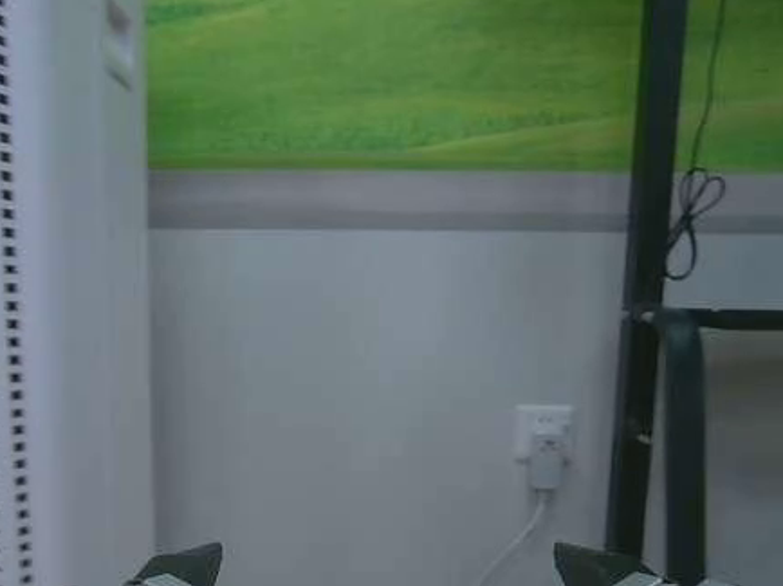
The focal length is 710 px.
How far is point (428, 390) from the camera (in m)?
1.072
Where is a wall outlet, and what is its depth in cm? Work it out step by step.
Location: (552, 421)
Edge pixels: (515, 432), (571, 432)
Apparent span = 571 - 515 = 56 px
Real span ≈ 8.2 cm
Distance from the camera = focal length × real span / apparent span = 710 × 8.2 / 56 = 104.0 cm
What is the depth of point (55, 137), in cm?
55.1
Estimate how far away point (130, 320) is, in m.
0.753
